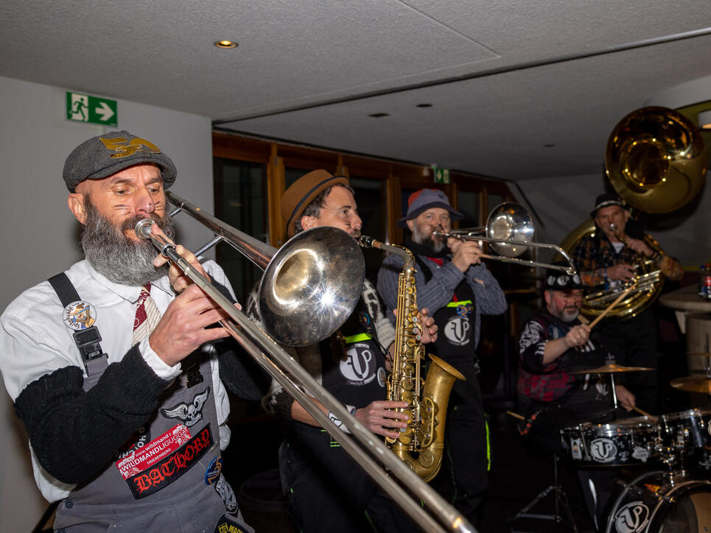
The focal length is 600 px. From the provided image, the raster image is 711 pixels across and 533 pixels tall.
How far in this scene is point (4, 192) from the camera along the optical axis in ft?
12.4

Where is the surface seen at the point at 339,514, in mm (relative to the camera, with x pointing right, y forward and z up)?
(-60, 2217, -921)

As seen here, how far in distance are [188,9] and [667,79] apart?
347 centimetres

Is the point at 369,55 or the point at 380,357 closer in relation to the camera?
the point at 380,357

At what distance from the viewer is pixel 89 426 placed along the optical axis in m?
1.30

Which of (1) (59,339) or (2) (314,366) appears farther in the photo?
(2) (314,366)

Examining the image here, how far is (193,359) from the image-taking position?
168 cm

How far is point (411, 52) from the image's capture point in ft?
11.5

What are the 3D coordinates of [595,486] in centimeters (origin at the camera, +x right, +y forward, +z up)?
(141, 351, -129)

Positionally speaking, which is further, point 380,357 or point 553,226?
point 553,226

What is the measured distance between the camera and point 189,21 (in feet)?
9.53

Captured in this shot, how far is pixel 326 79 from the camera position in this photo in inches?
157

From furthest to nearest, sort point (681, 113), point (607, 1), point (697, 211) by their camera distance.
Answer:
point (697, 211), point (681, 113), point (607, 1)

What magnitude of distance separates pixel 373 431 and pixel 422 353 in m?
0.57

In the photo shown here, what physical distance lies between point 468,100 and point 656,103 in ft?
5.15

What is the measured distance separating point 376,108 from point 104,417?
3.97 m

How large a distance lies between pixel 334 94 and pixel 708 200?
746cm

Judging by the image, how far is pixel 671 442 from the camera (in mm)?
3135

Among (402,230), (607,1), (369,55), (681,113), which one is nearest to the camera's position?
(607,1)

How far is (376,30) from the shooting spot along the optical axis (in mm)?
3126

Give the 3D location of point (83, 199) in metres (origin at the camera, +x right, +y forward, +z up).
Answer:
(-0.77, 1.70, 0.19)

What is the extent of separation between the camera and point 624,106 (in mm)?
5160

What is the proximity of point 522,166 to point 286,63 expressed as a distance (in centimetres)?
589
